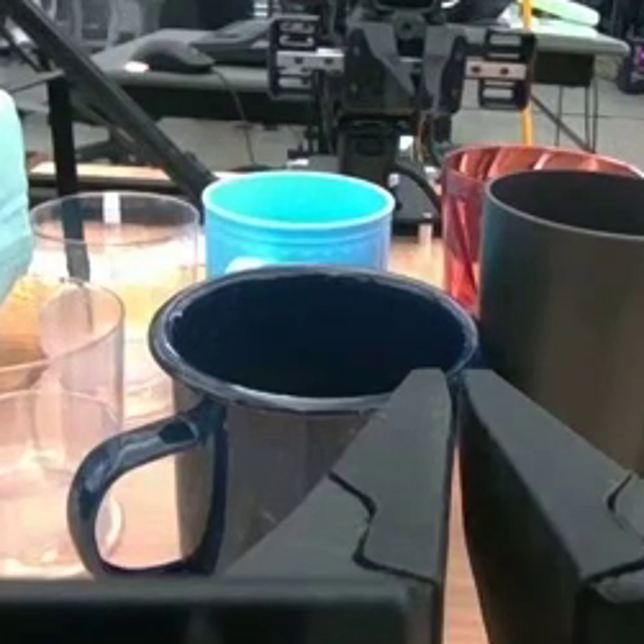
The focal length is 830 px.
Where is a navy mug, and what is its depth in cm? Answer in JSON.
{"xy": [291, 345], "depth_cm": 30.7}
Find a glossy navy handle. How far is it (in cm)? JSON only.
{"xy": [188, 432], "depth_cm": 23.1}
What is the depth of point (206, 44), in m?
1.271
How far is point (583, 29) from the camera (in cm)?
116.8
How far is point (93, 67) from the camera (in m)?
0.728
